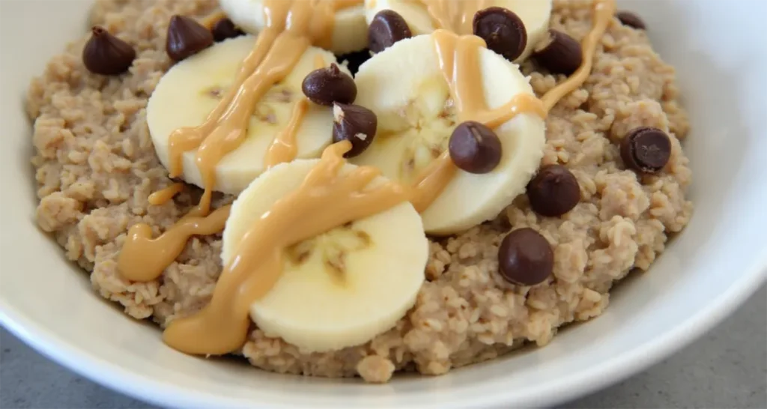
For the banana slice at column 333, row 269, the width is 1.3 inches.
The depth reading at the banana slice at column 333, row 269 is 6.8 inches.
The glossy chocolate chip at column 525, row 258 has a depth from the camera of 6.8 inches.
